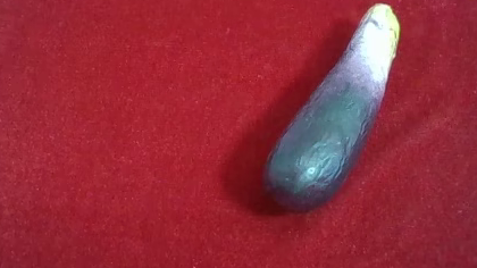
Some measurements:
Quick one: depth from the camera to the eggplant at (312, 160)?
~369 mm

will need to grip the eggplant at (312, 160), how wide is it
~38 mm

